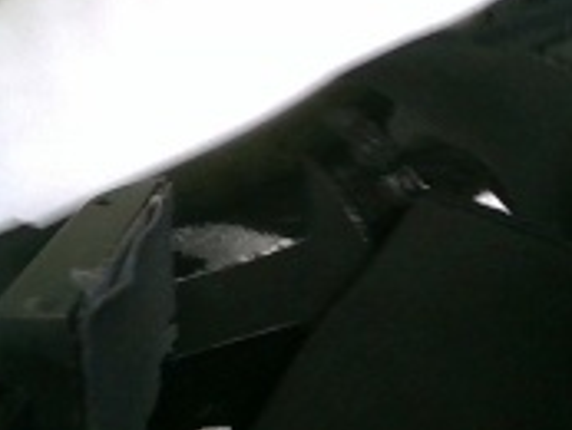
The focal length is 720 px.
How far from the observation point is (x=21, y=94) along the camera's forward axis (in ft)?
0.495

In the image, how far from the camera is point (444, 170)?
12.0cm

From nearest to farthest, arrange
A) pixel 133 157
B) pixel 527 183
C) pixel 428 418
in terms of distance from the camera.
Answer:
pixel 428 418 → pixel 527 183 → pixel 133 157

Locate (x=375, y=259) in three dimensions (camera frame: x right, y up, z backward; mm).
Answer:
(14, -7, -109)

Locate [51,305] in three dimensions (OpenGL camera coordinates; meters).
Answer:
(-0.021, -0.008, -0.066)

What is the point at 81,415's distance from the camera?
64 mm

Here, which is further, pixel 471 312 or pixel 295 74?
pixel 295 74

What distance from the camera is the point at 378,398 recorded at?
0.099m

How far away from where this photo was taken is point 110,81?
15.1 cm

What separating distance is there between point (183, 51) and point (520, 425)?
100 millimetres

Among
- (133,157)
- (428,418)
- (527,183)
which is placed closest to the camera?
(428,418)

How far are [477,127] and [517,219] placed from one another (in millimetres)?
21

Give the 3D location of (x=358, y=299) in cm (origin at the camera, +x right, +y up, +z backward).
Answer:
(1.1, -1.2, -10.5)

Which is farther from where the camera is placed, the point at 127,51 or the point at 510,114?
the point at 127,51

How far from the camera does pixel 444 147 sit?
0.123 m

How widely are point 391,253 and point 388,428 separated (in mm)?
26

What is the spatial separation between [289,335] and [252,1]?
0.278 feet

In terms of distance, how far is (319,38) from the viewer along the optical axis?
153 mm

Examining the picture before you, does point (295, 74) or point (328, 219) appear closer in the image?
point (328, 219)

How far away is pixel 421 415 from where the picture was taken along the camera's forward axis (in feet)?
0.320

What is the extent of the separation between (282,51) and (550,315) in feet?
0.263

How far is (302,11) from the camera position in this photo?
15.6 centimetres

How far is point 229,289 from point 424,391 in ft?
0.103
